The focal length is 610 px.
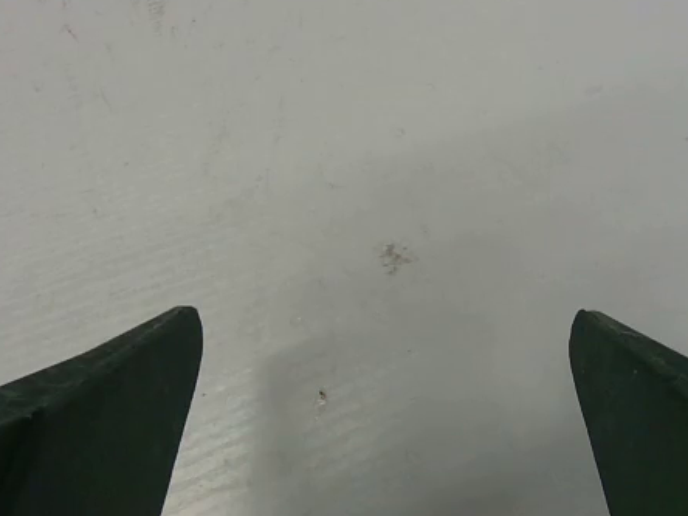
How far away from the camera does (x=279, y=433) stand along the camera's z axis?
190mm

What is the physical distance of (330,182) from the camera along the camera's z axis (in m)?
0.22

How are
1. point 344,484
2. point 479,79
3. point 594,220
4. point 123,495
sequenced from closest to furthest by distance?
point 123,495, point 344,484, point 594,220, point 479,79

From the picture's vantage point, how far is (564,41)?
22.9cm

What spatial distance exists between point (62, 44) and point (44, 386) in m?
0.19

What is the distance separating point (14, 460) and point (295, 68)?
184 millimetres

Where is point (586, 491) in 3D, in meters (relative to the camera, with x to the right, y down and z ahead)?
(0.072, 0.070, 0.176)

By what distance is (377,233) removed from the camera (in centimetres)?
20.9

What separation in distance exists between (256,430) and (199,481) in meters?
0.02

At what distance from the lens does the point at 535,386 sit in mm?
188

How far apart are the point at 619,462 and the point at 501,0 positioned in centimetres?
18.9

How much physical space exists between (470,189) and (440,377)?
0.07m

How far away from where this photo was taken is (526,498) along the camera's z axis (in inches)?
6.99

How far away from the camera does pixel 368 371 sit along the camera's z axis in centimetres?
19.4

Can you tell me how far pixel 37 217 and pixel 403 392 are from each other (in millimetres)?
141

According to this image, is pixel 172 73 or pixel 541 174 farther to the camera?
pixel 172 73

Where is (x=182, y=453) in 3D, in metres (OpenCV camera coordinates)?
(-0.049, 0.059, 0.191)

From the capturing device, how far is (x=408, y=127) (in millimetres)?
222

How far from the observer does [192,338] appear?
148 millimetres

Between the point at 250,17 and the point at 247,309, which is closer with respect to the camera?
the point at 247,309

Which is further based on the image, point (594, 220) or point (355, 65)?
point (355, 65)

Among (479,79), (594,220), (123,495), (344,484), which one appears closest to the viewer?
(123,495)

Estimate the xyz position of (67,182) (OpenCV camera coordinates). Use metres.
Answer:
(-0.098, -0.027, 0.226)
